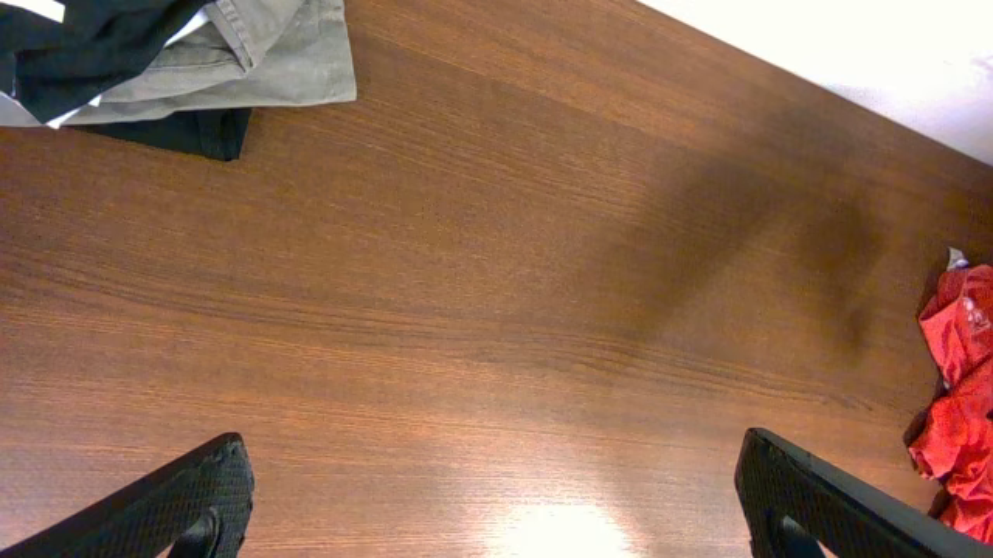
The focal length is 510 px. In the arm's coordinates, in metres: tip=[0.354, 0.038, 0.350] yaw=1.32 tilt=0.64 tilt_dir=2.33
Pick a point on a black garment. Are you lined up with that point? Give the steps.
Black garment: pixel (93, 37)
Where the gripper would land if it went straight down: (339, 345)
Error right in the picture ≈ -0.161 m
Error up in the picture ≈ 0.196 m
Picture right, in the arm's axes = (cos(yaw), sin(yaw)) = (cos(1.32), sin(1.32)) = (0.248, 0.969)
Picture up, in the arm's axes = (-sin(yaw), cos(yaw)) = (-0.969, 0.248)
Move = error right · picture right + error up · picture up = -0.161 · (0.248, 0.969) + 0.196 · (-0.969, 0.248) = (-0.230, -0.107) m
Target = tip + move = (0.354, 0.038) + (-0.230, -0.107) = (0.124, -0.069) m
Distance to move = √((-0.230)² + (-0.107)²) = 0.254 m
Lined up (within 0.02 m)? 0.254 ≥ 0.02, so no
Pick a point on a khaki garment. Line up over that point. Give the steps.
Khaki garment: pixel (266, 62)
Where the gripper would land if it went straight down: (339, 345)
Error right in the picture ≈ -0.065 m
Error up in the picture ≈ 0.219 m
Picture right, in the arm's axes = (cos(yaw), sin(yaw)) = (cos(1.32), sin(1.32)) = (0.248, 0.969)
Picture up, in the arm's axes = (-sin(yaw), cos(yaw)) = (-0.969, 0.248)
Move = error right · picture right + error up · picture up = -0.065 · (0.248, 0.969) + 0.219 · (-0.969, 0.248) = (-0.228, -0.009) m
Target = tip + move = (0.354, 0.038) + (-0.228, -0.009) = (0.126, 0.029) m
Distance to move = √((-0.228)² + (-0.009)²) = 0.228 m
Already lined up (within 0.02 m)? 0.228 ≥ 0.02, so no
